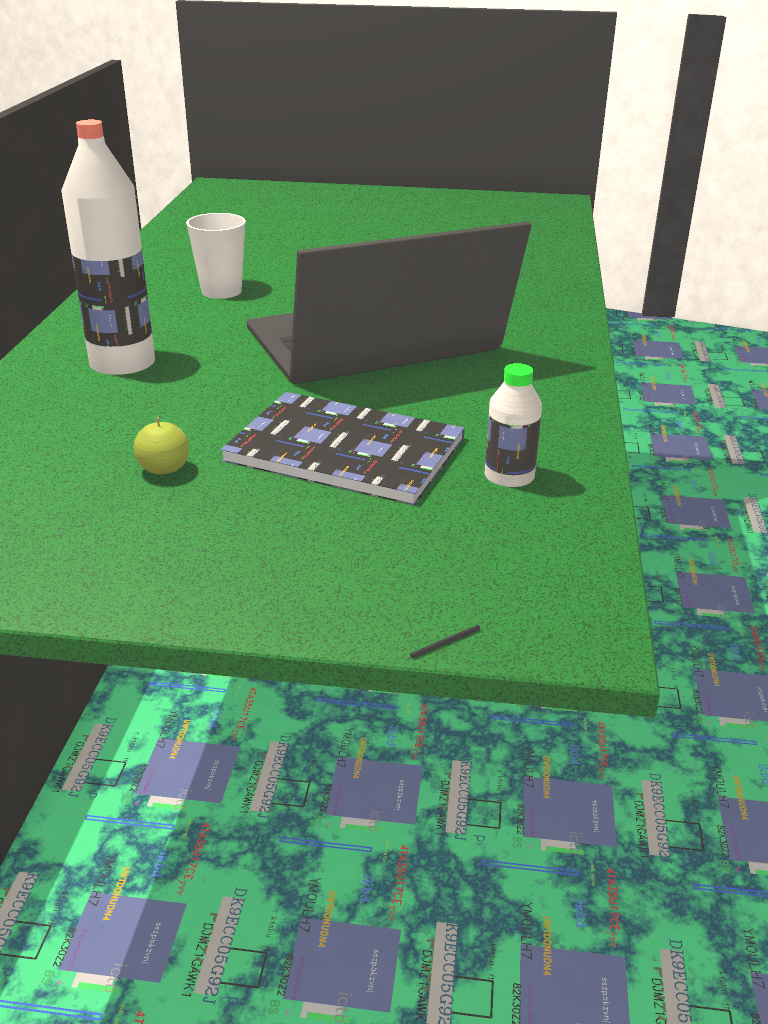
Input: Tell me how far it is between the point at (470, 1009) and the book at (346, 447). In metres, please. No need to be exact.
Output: 1.0 m.
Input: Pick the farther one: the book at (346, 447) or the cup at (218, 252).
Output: The cup.
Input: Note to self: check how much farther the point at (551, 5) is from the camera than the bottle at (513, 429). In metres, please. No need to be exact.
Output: 2.6 m.
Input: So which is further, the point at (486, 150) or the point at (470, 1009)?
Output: The point at (486, 150).
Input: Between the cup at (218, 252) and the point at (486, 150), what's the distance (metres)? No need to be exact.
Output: 0.8 m.
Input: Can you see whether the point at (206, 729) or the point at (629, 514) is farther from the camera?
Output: The point at (206, 729).
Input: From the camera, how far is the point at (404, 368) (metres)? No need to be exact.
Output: 1.4 m.
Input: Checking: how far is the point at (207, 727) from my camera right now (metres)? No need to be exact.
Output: 2.1 m.
